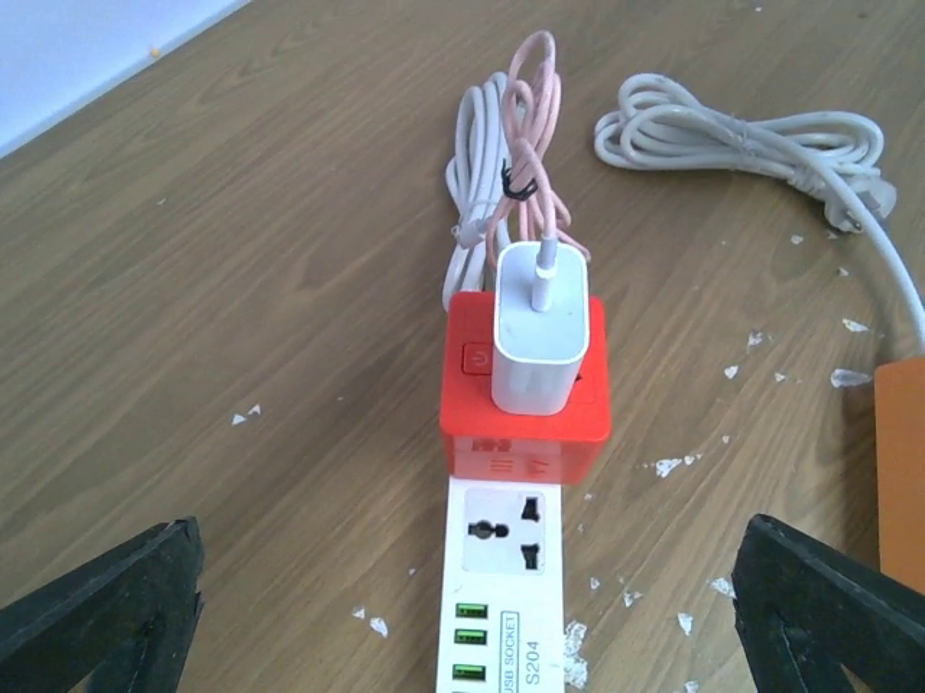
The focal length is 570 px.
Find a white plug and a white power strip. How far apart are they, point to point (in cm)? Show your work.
White plug: pixel (541, 347), depth ~ 16.1 cm
White power strip: pixel (502, 555), depth ~ 23.3 cm
Gap in the image plane ~ 8.5 cm
Depth gap = 23.3 - 16.1 = 7.2 cm
Distance = sqrt(gap in the image plane**2 + depth gap**2) = sqrt(8.5**2 + 7.2**2) = 11.1 cm
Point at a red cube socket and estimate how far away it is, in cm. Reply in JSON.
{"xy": [493, 443], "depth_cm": 20.0}
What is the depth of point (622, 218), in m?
0.348
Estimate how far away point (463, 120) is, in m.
0.352
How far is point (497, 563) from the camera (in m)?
0.232
